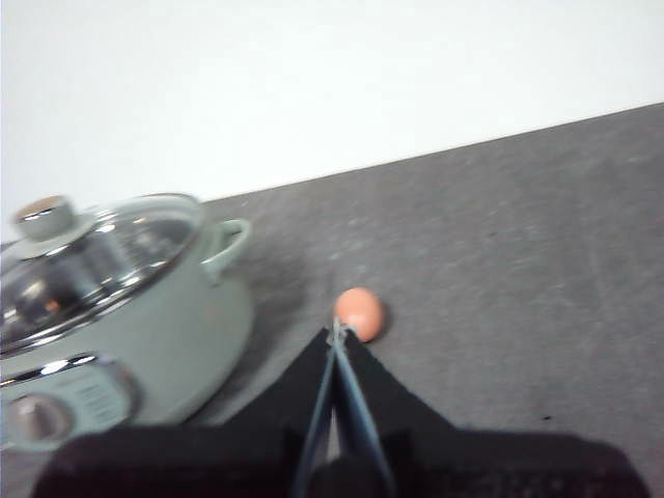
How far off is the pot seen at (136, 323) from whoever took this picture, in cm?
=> 33.7 centimetres.
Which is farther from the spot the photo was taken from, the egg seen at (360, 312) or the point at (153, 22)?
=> The point at (153, 22).
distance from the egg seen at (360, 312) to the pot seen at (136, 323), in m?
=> 0.180 metres.
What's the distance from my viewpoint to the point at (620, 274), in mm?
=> 407 millimetres.
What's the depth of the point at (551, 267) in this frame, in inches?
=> 17.3 inches.
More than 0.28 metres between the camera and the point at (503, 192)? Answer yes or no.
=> Yes.
